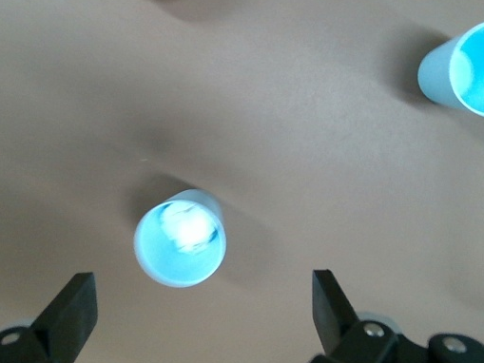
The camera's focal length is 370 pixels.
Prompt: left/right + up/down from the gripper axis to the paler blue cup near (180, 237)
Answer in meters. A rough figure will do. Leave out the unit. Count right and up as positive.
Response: [-0.04, -0.06]

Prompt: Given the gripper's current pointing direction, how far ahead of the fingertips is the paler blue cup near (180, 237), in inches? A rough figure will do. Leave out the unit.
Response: 8

